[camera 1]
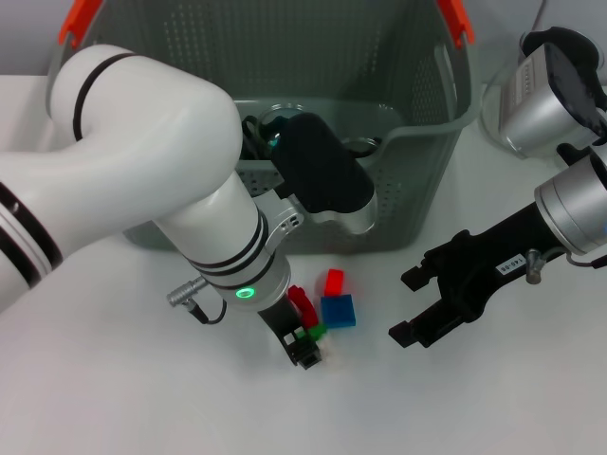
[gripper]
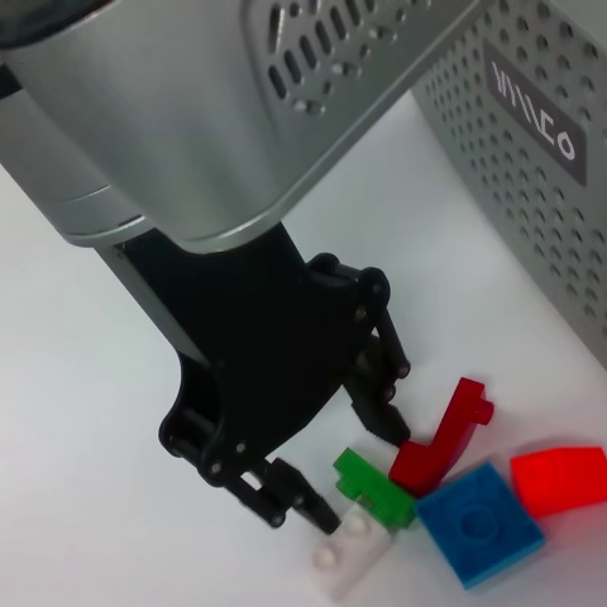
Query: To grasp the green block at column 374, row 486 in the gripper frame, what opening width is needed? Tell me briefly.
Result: 1.4 centimetres, roughly.
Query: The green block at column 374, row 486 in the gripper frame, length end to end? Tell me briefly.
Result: It measures roughly 3.4 centimetres.
